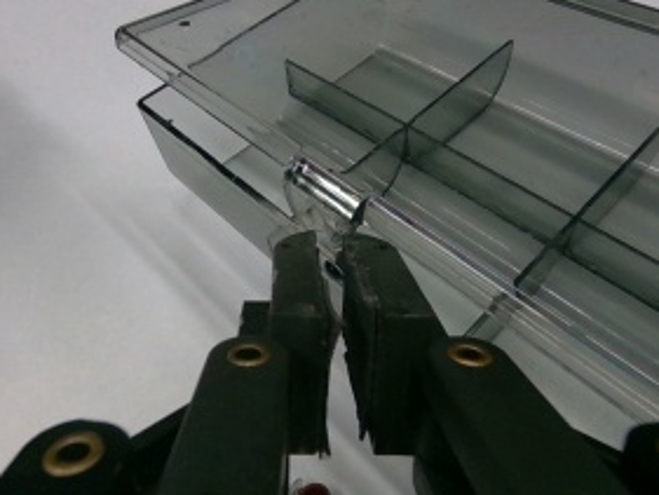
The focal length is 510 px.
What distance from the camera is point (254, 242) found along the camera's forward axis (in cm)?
16.3

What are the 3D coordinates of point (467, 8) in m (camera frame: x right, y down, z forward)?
(0.053, -0.092, 0.200)

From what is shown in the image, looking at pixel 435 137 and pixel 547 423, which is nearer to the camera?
pixel 547 423

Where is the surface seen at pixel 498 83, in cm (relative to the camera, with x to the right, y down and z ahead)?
(6.4, -6.3, 20.1)

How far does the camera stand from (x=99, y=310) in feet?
0.549

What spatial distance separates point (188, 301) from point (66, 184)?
0.283 feet

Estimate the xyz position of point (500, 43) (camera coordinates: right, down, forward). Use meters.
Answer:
(0.066, -0.080, 0.204)

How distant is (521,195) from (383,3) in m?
0.112

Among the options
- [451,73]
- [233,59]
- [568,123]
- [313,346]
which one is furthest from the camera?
[451,73]

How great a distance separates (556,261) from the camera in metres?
0.156

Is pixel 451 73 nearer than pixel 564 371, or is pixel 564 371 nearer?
pixel 564 371

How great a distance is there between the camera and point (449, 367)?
6.8 cm

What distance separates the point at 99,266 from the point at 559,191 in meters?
0.163

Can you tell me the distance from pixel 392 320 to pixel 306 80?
5.57 inches

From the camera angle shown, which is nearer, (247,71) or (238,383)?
(238,383)

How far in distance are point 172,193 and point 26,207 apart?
0.062m

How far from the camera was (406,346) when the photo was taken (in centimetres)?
7.5

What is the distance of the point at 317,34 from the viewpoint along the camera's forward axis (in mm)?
202

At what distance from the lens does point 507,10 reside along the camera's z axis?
189mm

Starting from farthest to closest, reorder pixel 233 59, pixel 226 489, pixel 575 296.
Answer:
pixel 233 59 → pixel 575 296 → pixel 226 489

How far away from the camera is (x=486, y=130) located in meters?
0.200

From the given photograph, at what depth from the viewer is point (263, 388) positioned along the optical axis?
0.062m
